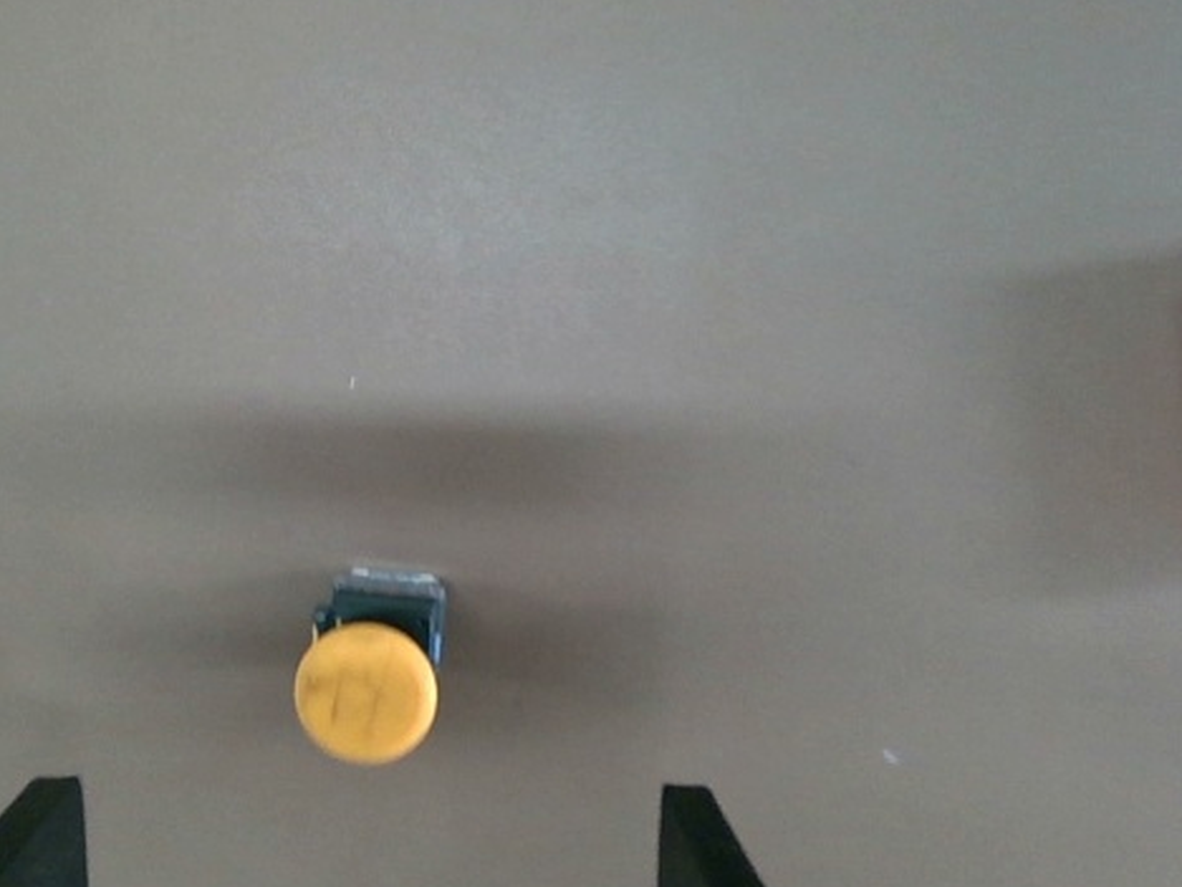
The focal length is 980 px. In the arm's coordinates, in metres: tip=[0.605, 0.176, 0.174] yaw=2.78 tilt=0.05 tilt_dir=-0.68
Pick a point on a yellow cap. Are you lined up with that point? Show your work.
Yellow cap: at (364, 688)
Where the gripper would land: (428, 592)
Error right in the image: about -0.015 m
Error up in the image: about -0.013 m
Image right, in the arm's axes = (cos(yaw), sin(yaw)) = (cos(2.78), sin(2.78)) = (-0.935, 0.354)
Image up, in the arm's axes = (-sin(yaw), cos(yaw)) = (-0.354, -0.935)
Move = error right * image right + error up * image up = -0.015 * (-0.935, 0.354) + (-0.013) * (-0.354, -0.935) = (0.019, 0.007) m
Goal = tip + move = (0.605, 0.176) + (0.019, 0.007) = (0.624, 0.183) m
Length of the move = sqrt(0.019^2 + 0.007^2) = 0.02025 m
Lined up (within 0.02 m)? 0.02025 >= 0.02, so no
